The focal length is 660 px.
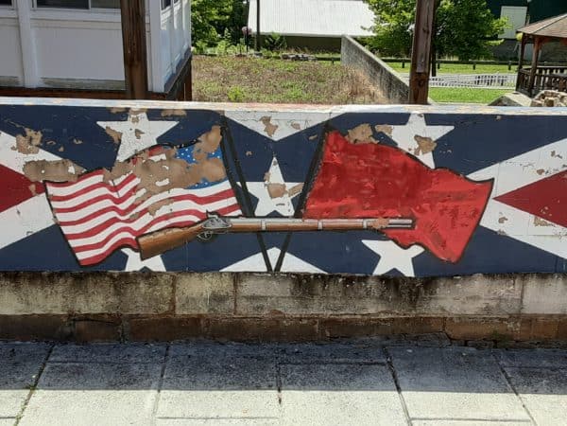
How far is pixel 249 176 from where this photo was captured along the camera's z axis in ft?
15.4

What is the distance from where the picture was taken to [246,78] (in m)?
25.9

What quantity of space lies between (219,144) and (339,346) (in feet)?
5.83

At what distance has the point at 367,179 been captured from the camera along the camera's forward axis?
4.75m

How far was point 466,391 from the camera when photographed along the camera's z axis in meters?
4.48

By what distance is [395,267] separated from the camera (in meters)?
4.91

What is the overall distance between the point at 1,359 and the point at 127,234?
1.25 meters

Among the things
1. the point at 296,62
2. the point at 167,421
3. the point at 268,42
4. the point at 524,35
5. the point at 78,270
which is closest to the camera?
the point at 167,421

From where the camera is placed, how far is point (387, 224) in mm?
4820

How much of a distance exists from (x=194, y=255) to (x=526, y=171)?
8.17ft

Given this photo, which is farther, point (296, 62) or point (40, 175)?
point (296, 62)

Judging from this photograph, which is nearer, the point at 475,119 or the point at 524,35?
the point at 475,119

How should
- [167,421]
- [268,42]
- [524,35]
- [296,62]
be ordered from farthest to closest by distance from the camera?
1. [268,42]
2. [296,62]
3. [524,35]
4. [167,421]

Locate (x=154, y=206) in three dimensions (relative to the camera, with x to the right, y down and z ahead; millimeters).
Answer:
(-930, -44, 4734)

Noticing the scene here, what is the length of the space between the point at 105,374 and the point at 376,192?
230 centimetres

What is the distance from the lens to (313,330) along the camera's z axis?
16.5ft

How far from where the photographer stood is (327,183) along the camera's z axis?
4.74 metres

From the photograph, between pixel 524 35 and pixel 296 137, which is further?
pixel 524 35

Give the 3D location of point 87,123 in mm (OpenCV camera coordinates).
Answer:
(-1363, -621, 4566)

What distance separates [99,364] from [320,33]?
52.1 metres

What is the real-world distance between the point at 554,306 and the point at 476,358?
743 millimetres

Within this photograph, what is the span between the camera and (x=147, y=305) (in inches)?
194

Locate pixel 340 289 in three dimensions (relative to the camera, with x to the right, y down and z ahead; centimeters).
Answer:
(43, 57, 496)
